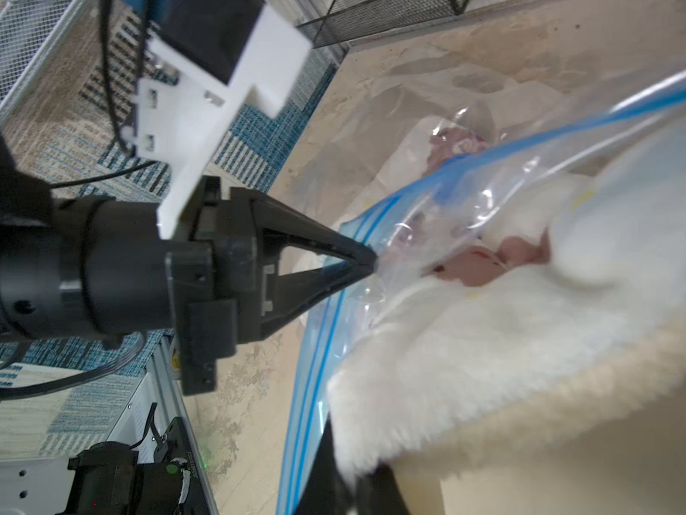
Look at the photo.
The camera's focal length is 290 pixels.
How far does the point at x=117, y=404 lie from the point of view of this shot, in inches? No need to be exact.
25in
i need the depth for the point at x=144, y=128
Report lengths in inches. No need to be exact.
5in
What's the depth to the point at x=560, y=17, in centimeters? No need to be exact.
32cm
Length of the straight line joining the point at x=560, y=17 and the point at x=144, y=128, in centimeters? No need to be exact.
44cm
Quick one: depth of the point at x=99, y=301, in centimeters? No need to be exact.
12cm
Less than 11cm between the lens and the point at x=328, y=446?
yes
